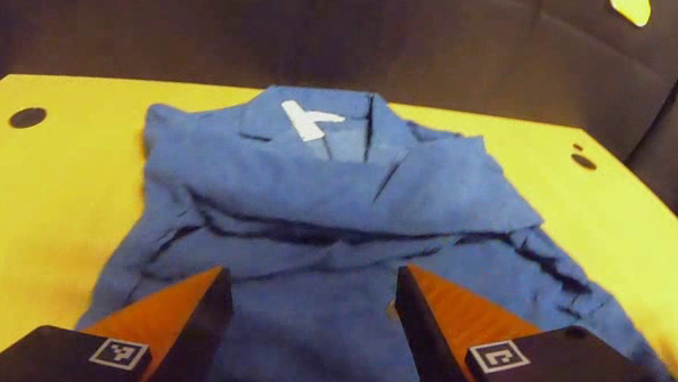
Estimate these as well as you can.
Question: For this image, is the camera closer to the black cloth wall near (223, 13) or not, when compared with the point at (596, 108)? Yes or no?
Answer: Yes

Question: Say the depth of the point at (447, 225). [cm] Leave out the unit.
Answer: 26

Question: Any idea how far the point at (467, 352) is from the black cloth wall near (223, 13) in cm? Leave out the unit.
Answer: 47

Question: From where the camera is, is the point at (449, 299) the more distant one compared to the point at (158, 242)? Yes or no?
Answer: No

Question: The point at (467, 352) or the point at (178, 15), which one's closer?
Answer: point at (467, 352)

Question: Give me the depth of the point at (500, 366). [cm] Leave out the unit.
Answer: 7

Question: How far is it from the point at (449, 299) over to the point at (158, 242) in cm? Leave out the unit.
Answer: 18

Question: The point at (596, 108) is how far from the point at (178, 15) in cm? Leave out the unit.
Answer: 80

